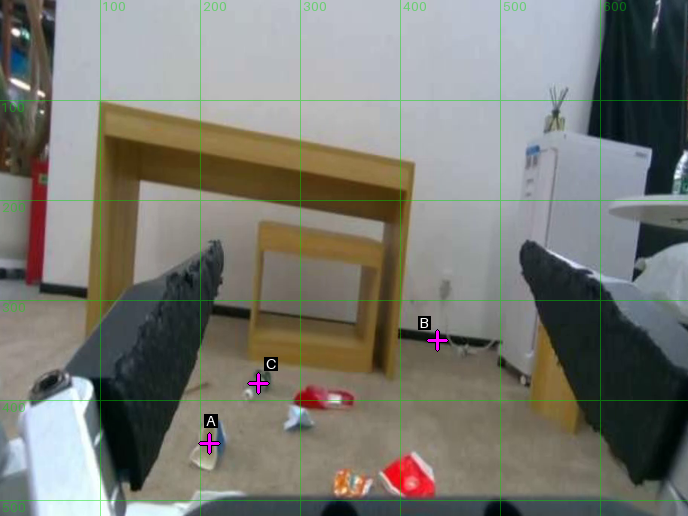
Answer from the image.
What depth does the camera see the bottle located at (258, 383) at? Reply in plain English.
131 cm from the camera.
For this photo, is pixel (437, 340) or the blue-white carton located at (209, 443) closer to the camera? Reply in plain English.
The blue-white carton located at (209, 443) is closest.
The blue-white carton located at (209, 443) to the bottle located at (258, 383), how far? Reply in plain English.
They're about 39 cm apart.
